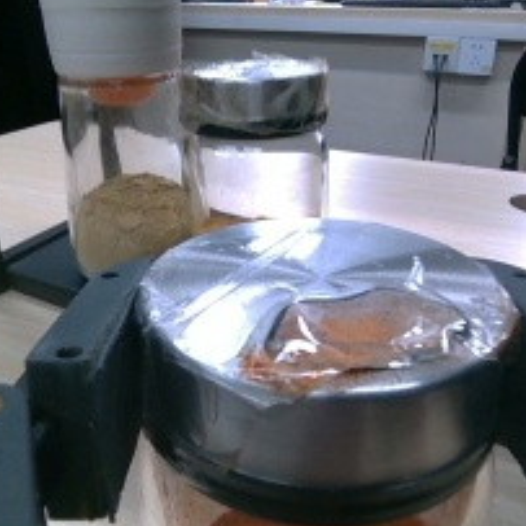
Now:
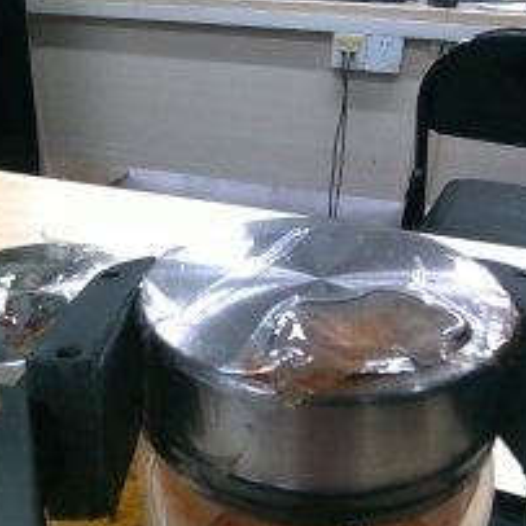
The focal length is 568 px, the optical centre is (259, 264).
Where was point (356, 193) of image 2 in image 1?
hidden
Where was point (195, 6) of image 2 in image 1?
[292, 16]
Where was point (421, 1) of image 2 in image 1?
[516, 7]
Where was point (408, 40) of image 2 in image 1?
[501, 42]
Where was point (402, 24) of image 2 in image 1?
[496, 27]
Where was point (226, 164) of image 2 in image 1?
hidden
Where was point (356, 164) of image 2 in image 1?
hidden
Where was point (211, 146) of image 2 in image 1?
hidden
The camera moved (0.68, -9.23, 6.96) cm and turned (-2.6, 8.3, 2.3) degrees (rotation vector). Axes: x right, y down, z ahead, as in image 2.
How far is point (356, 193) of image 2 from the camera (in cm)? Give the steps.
Same point in image 1: hidden, so can't triangulate
Depth by eye: about 163.8 cm
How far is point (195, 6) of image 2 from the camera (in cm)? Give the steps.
Same point in image 1: (292, 16)
Lens distortion: small
With the camera's turn undone = (292, 16) rotated by (2.6, -8.3, -2.3) degrees = (199, -16)
Disparity in y = -16 - 6 = -22 px
Pixels from centre = -16 - 264 = -280 px
Depth = (focal length * move down - pixels from centre * move ahead) / disparity = (568 * (-9.23) - (-280) * 6.96) / (-22) = (-5242.64 - (-1948.8)) / (-22) = -3293.84 / (-22) = 149.7 cm
